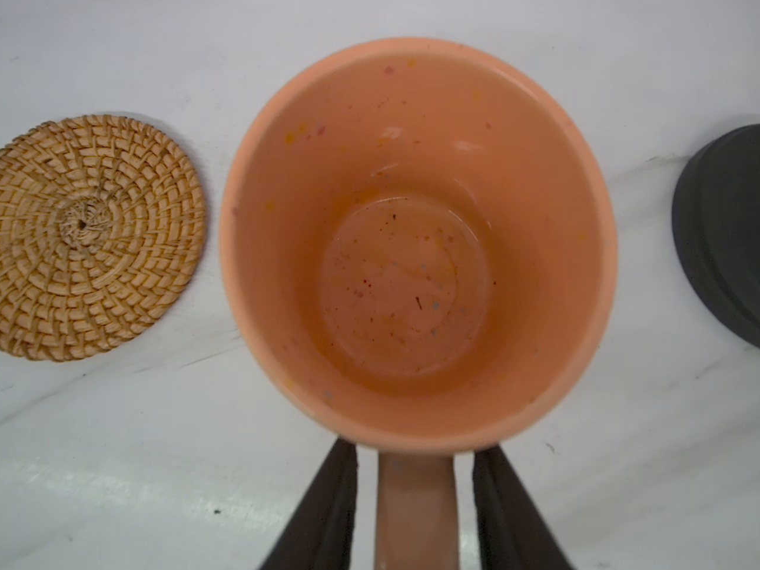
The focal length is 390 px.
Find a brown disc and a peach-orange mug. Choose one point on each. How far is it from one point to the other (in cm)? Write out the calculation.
Brown disc: at (79, 228), depth ≈ 17.9 cm
Peach-orange mug: at (416, 237), depth ≈ 17.1 cm
Gap in the image plane ≈ 15.3 cm
Depth gap = 17.9 - 17.1 = 0.8 cm
Distance = √(gap in the image plane² + depth gap²) = √(15.3² + 0.8²) = 15.3 cm
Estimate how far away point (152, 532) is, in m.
0.16
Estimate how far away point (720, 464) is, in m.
0.18
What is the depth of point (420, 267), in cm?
16.9
